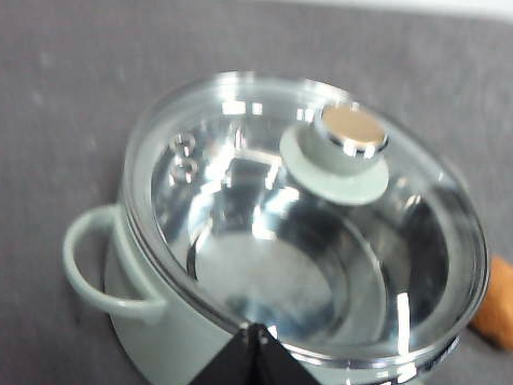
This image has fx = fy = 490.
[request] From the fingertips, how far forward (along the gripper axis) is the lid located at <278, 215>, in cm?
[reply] Roughly 29.0 centimetres.
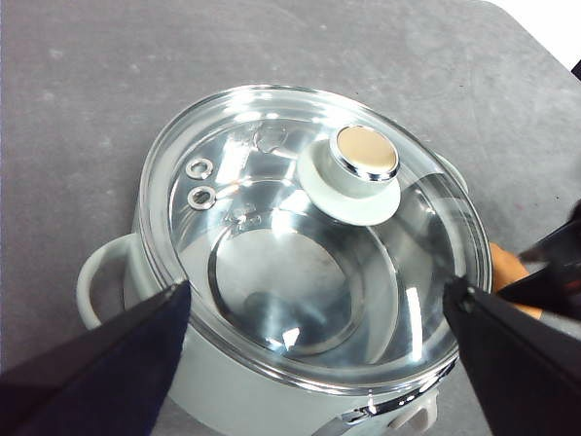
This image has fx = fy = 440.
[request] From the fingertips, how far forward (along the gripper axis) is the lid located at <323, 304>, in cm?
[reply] Roughly 22.2 centimetres.
